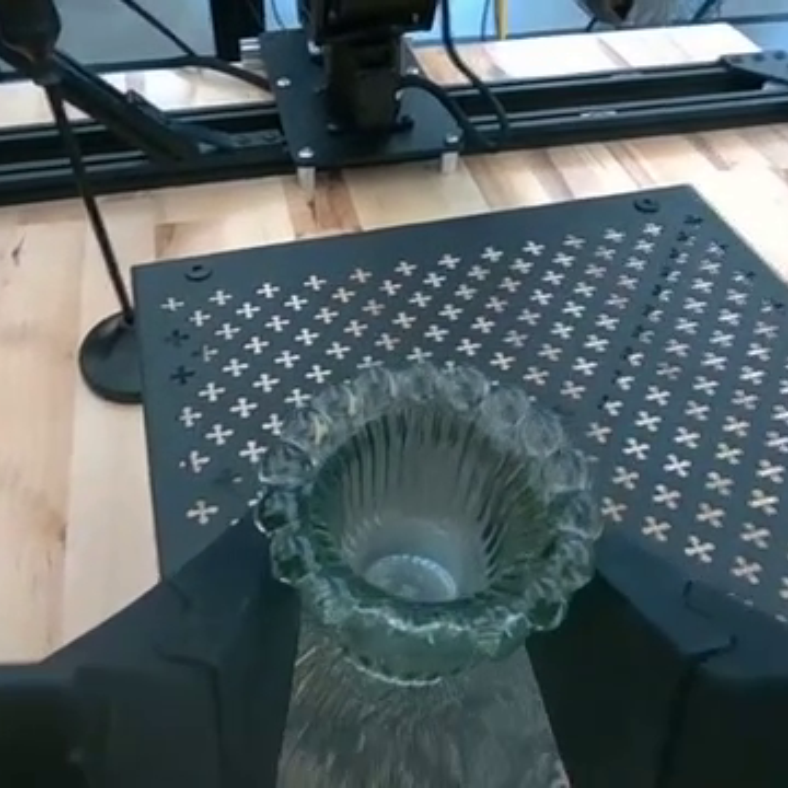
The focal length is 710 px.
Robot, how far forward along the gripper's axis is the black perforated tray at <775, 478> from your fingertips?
0.077 meters.
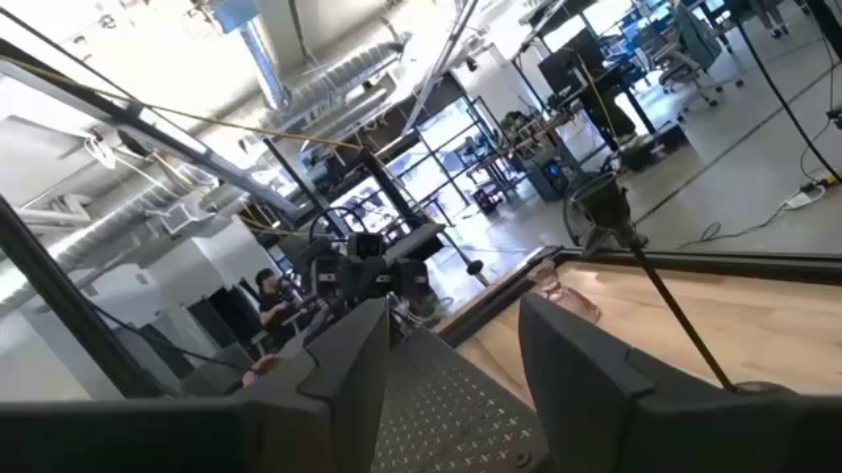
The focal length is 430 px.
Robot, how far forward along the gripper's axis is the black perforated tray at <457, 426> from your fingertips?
0.111 meters.
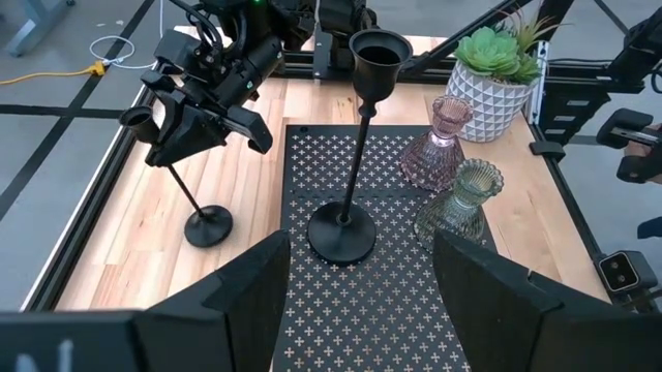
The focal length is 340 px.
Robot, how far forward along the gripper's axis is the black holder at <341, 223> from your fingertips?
0.201 meters.
